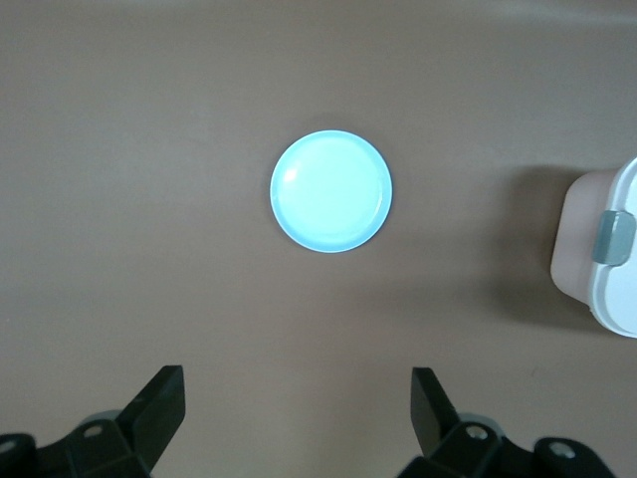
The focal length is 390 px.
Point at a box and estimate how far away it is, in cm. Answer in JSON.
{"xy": [607, 249], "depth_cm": 46.3}
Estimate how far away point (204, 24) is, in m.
0.577
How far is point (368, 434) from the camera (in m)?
0.660
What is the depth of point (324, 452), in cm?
66.4
